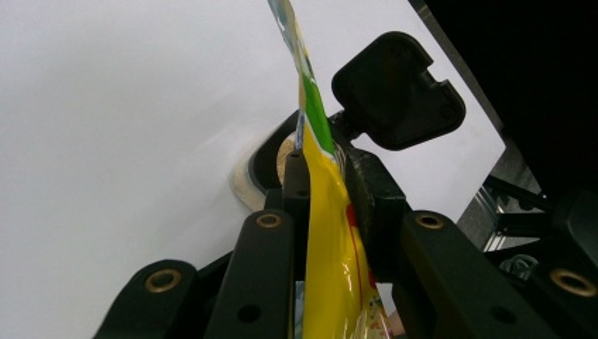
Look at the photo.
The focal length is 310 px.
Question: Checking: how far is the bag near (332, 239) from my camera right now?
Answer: Approximately 3.2 in.

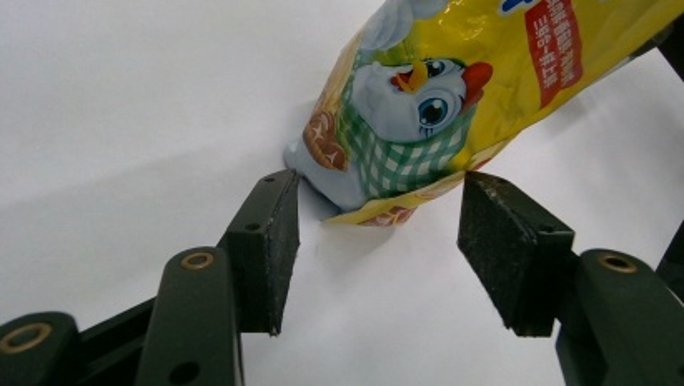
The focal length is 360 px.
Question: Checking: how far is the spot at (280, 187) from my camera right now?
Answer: Approximately 3.8 in.

